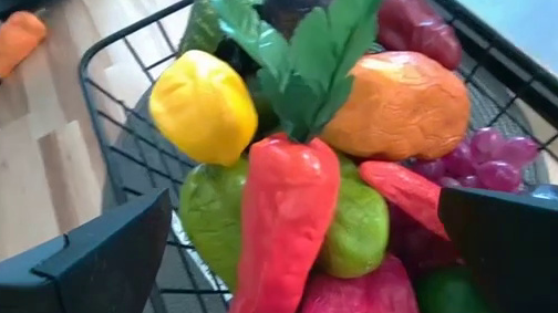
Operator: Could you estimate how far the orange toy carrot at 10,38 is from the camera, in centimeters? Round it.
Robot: 40 centimeters
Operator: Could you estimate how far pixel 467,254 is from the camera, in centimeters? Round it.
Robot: 10 centimeters
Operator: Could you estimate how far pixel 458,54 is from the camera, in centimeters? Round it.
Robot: 20 centimeters
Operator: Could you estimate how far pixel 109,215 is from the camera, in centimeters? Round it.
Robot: 9 centimeters
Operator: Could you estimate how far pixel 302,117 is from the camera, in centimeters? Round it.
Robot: 13 centimeters
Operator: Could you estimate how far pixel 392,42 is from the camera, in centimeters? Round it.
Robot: 21 centimeters
